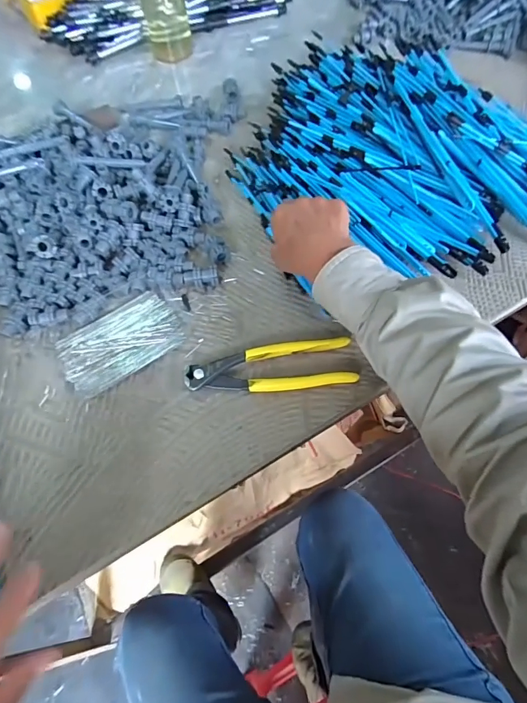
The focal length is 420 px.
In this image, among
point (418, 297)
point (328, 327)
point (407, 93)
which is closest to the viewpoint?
point (418, 297)

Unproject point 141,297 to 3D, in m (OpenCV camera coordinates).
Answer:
(-0.133, -0.058, 0.470)

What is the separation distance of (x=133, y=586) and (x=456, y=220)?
88.7cm

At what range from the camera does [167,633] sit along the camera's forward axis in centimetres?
48.4

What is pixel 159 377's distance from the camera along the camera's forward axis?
0.432 metres

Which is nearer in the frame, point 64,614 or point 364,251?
point 364,251

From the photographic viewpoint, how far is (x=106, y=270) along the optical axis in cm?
48.3

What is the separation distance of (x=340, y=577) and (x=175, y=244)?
1.514 ft

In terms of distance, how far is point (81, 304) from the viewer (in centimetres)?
46.2

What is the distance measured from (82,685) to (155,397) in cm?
86.8

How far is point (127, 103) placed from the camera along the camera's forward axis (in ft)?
2.205

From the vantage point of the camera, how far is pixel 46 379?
43.5 centimetres

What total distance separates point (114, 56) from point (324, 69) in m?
0.380

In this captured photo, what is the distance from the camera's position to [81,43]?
2.348 ft

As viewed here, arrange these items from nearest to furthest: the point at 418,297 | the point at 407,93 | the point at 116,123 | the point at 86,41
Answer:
the point at 418,297 < the point at 407,93 < the point at 116,123 < the point at 86,41

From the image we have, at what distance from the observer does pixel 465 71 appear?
67.8 centimetres

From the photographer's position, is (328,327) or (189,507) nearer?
(189,507)

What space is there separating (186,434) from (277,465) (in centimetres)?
58.3

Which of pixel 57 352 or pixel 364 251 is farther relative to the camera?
pixel 57 352

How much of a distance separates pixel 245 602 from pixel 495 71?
44.02 inches

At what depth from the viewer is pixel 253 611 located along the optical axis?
0.939m

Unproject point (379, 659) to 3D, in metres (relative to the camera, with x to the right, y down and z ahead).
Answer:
(0.131, 0.347, 0.460)

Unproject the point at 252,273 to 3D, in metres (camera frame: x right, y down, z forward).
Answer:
(-0.012, -0.089, 0.494)
